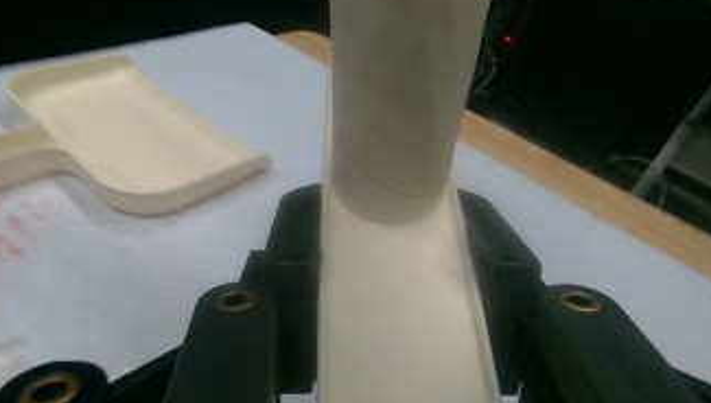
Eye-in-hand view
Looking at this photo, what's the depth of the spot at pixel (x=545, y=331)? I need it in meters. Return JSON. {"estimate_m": 0.069}
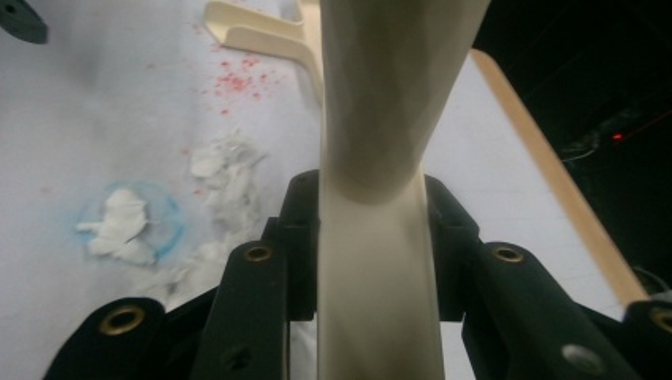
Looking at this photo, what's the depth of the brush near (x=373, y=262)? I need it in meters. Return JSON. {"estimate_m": 0.081}
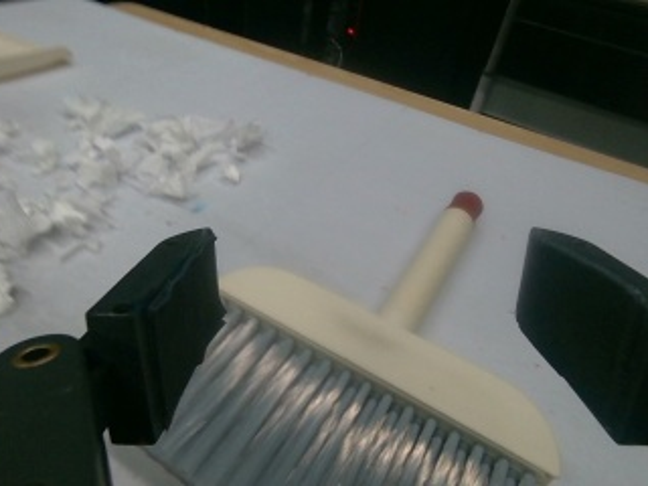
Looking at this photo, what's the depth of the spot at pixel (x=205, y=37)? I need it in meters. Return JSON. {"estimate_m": 0.602}
